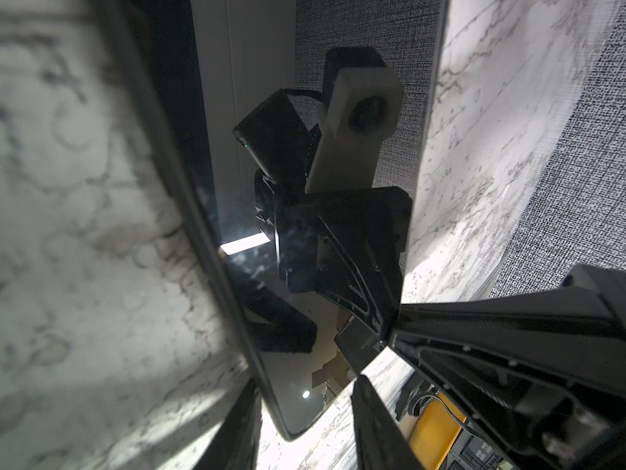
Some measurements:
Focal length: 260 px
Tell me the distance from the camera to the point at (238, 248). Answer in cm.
7 centimeters
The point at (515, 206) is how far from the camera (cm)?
36 centimeters
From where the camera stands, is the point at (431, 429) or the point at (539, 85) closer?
the point at (539, 85)
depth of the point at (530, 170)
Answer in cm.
33 centimeters
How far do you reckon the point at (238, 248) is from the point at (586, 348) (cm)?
12 centimeters
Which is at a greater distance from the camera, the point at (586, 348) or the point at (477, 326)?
the point at (477, 326)
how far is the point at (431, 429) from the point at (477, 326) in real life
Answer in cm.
57 centimeters
